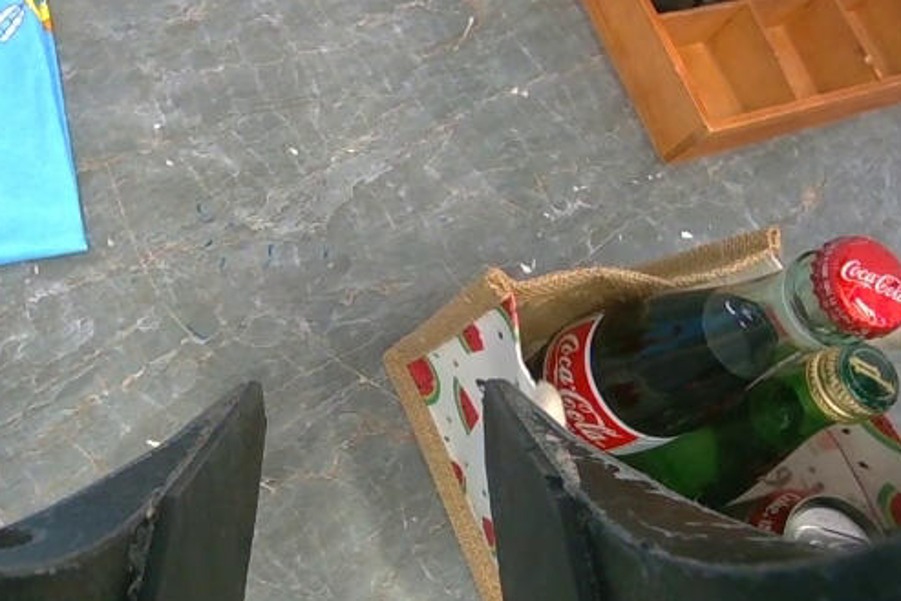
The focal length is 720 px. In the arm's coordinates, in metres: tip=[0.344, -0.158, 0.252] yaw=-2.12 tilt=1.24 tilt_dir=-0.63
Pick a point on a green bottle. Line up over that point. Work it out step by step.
Green bottle: pixel (848, 384)
Going straight down, the gripper lands at: (265, 495)
Gap right in the picture ≈ 0.184 m
Gap up in the picture ≈ 0.025 m
Picture right, in the arm's axes = (cos(yaw), sin(yaw)) = (cos(-2.12), sin(-2.12)) = (-0.522, -0.853)
Picture up, in the arm's axes = (-sin(yaw), cos(yaw)) = (0.853, -0.522)
Move = gap right × picture right + gap up × picture up = 0.184 × (-0.522, -0.853) + 0.025 × (0.853, -0.522) = (-0.075, -0.170) m
New position = tip + move = (0.344, -0.158) + (-0.075, -0.170) = (0.269, -0.328) m
Distance to move = √((-0.075)² + (-0.170)²) = 0.186 m
Lined up before the move (within 0.02 m)? 0.186 ≥ 0.02, so no
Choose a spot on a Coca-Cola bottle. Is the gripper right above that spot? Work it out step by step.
Coca-Cola bottle: pixel (646, 371)
Going straight down, the gripper lands at: (265, 495)
Gap right in the picture ≈ 0.116 m
Gap up in the picture ≈ 0.030 m
Picture right, in the arm's axes = (cos(yaw), sin(yaw)) = (cos(-2.12), sin(-2.12)) = (-0.522, -0.853)
Picture up, in the arm's axes = (-sin(yaw), cos(yaw)) = (0.853, -0.522)
Move = gap right × picture right + gap up × picture up = 0.116 × (-0.522, -0.853) + 0.030 × (0.853, -0.522) = (-0.035, -0.115) m
New position = tip + move = (0.344, -0.158) + (-0.035, -0.115) = (0.309, -0.273) m
Distance to move = √((-0.035)² + (-0.115)²) = 0.120 m
Lined up (within 0.02 m)? 0.120 ≥ 0.02, so no
